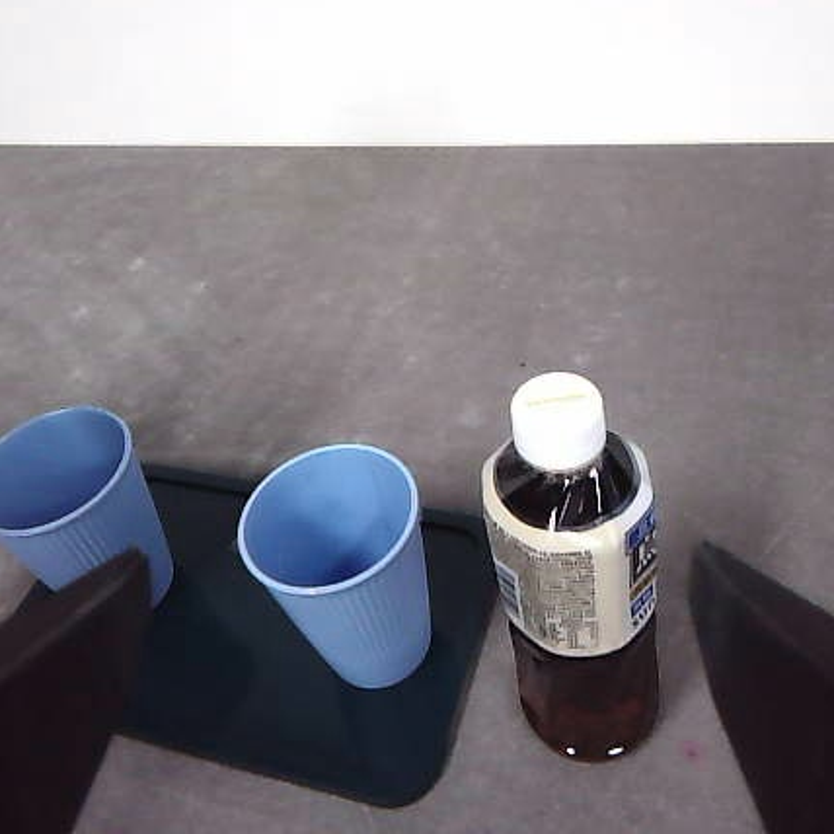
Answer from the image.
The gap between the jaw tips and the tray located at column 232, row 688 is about 37.4cm.
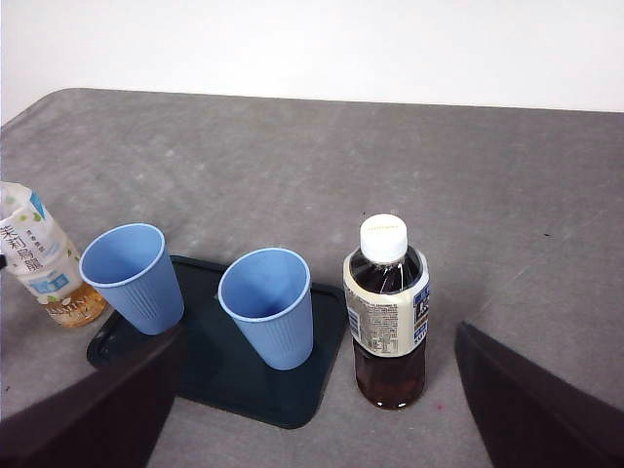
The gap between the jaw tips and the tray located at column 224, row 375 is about 35.8cm.
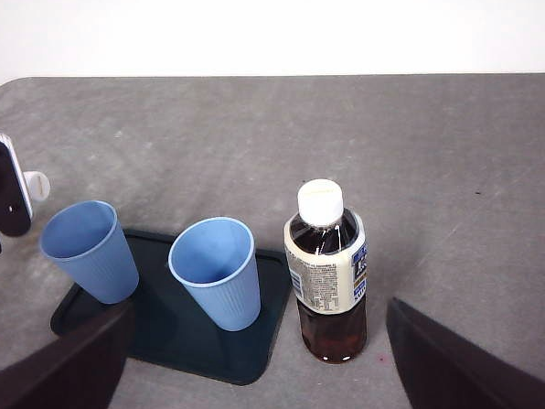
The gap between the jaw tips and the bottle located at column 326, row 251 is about 17.2cm.
